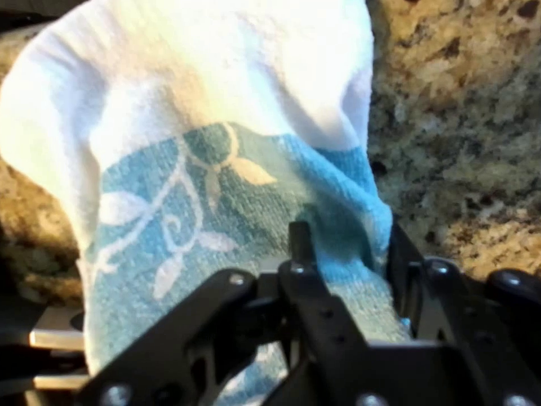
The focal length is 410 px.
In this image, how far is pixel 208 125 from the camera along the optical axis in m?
0.153

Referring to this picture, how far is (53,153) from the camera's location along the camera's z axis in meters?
0.152

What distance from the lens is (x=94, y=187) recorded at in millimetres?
156

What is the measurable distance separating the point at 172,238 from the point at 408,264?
3.27 inches

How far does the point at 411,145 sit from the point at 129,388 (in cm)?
13.3

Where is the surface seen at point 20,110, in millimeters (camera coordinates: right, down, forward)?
(-90, -33, 148)

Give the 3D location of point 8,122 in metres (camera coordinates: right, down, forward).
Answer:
(-0.095, -0.029, 0.150)

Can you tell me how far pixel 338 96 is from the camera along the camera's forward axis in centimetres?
14.5

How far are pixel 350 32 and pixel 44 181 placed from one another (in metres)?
0.127

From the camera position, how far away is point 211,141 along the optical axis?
154 millimetres

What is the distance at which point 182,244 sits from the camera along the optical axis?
6.02 inches

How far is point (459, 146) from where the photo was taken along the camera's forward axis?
0.541ft

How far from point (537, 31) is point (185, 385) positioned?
161 mm

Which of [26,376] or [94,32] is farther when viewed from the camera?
[26,376]

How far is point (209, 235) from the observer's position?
15.4 cm

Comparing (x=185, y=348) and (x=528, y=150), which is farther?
(x=528, y=150)

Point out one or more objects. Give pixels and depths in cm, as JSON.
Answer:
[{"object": "counter", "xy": [511, 141], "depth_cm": 16.3}, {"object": "towel", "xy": [207, 186], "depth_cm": 15.4}]
